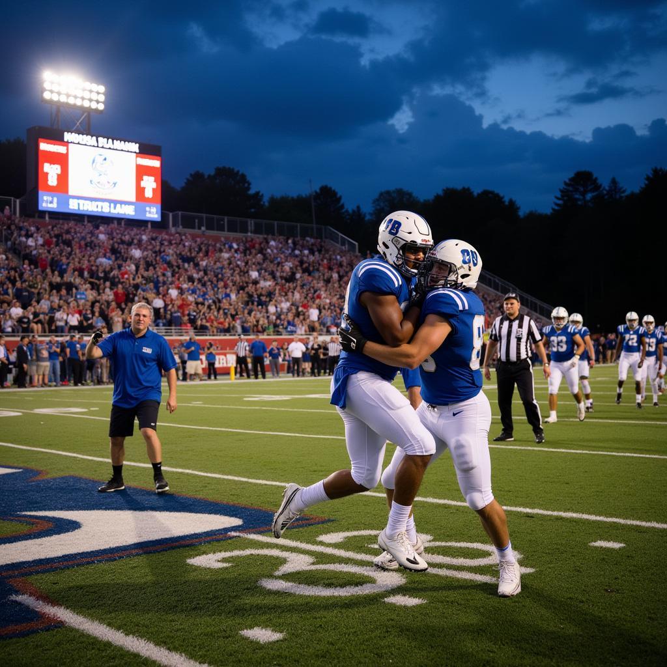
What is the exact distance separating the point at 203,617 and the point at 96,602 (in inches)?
24.8

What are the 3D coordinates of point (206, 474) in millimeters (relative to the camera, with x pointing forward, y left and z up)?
(7609, 1303, -1443)

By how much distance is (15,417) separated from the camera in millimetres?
14102

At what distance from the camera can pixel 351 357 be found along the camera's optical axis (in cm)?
433

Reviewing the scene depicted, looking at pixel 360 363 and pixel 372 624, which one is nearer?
pixel 372 624

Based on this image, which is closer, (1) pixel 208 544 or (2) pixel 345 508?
(1) pixel 208 544

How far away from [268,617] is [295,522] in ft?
6.24

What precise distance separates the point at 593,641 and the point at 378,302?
192 cm

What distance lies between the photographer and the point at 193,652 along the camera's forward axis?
3.14 meters

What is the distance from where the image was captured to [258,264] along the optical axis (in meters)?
38.9

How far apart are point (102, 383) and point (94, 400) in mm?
8466

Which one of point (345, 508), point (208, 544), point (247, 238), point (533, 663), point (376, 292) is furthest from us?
point (247, 238)

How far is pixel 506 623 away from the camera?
11.3 ft

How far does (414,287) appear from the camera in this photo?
432 centimetres

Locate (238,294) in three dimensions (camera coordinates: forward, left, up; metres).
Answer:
(35.12, 4.48, 1.83)

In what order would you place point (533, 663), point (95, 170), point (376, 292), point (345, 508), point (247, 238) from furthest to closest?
point (247, 238) → point (95, 170) → point (345, 508) → point (376, 292) → point (533, 663)

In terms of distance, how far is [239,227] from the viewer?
43062 mm

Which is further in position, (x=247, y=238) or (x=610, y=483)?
(x=247, y=238)

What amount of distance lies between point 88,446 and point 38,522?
4446mm

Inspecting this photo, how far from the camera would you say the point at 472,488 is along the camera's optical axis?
158 inches

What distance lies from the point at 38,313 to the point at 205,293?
864 centimetres

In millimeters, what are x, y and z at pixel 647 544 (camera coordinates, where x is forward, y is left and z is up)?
(4664, -1971, -1325)

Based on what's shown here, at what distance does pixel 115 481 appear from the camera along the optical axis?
694cm
